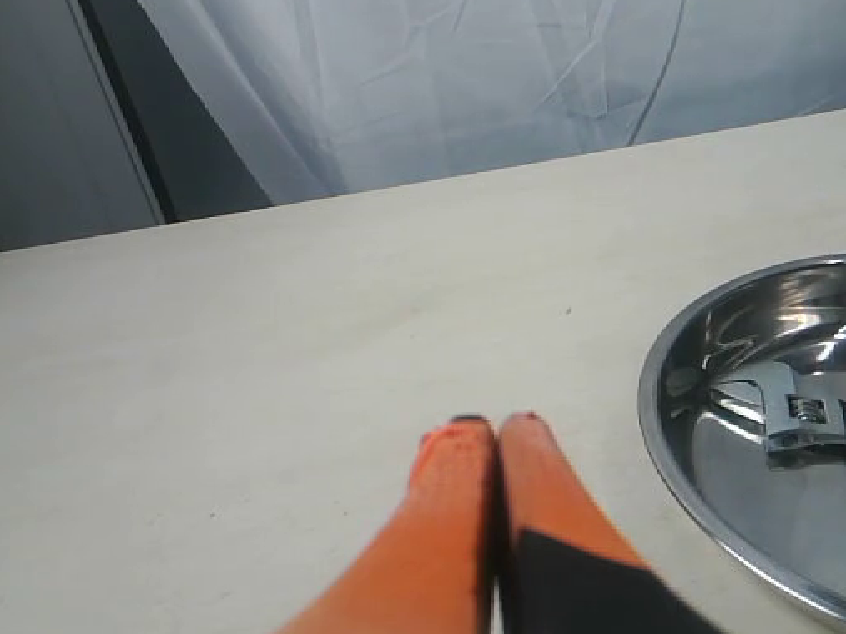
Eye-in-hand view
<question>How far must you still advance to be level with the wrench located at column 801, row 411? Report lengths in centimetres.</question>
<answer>23 centimetres from the fingertips.</answer>
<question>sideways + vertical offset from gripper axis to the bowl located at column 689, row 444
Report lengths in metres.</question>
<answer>Move 0.09 metres right and 0.14 metres down.</answer>
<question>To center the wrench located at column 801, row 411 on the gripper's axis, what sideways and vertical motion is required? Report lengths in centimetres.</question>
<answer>It's 14 centimetres right and 13 centimetres down.</answer>
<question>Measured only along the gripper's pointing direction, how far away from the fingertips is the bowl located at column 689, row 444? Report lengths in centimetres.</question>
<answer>Estimated 23 centimetres.</answer>
